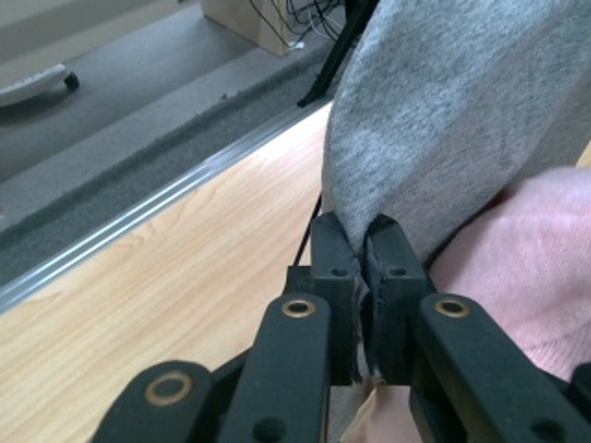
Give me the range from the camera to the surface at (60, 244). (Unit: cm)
113.2cm
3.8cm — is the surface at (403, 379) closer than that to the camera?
No
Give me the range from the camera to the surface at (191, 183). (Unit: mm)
1221mm
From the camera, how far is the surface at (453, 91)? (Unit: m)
0.096m
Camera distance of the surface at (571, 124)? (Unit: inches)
6.3in
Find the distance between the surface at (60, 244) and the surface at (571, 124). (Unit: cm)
124.2cm
